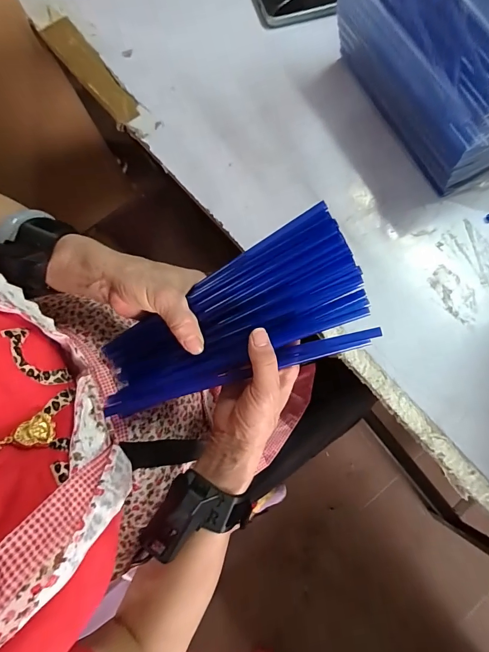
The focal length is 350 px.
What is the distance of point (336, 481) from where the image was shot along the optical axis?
3.396 feet

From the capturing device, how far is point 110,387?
1.182 ft

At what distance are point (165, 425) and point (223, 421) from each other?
77 millimetres

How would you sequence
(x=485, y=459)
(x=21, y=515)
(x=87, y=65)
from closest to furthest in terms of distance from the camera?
(x=21, y=515)
(x=485, y=459)
(x=87, y=65)

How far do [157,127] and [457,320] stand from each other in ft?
1.45

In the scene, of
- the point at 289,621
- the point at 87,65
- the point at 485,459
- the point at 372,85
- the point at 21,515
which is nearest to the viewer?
the point at 21,515

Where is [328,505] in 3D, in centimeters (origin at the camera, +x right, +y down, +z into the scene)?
(26.3, 52.6, 101.2)

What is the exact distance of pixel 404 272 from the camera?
0.38m

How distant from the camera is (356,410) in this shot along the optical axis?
1.850ft

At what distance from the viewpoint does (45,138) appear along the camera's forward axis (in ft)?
2.20

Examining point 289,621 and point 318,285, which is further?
point 289,621

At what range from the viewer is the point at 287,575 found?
3.578 ft

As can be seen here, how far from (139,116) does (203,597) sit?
53.6cm

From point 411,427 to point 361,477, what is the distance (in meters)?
0.80

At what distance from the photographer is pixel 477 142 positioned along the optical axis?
0.999ft

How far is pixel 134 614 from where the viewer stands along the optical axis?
0.31 meters

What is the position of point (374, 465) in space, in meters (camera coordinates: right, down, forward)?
(0.419, 0.431, 1.047)

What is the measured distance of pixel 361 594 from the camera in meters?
0.95

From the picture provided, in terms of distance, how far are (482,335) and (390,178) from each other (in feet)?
0.73

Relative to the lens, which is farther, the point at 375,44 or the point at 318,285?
the point at 375,44

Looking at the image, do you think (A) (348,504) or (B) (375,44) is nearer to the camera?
(B) (375,44)

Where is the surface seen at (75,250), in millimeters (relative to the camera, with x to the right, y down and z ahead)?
(-143, -68, 330)

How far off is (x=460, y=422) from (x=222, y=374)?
257mm
